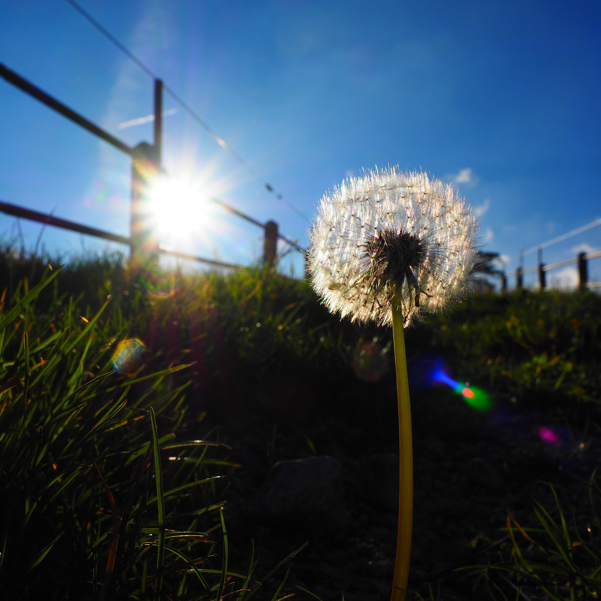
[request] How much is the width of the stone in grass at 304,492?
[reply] That'd be about 10.0 centimetres.
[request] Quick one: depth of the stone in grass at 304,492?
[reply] Maybe 64.0 centimetres.
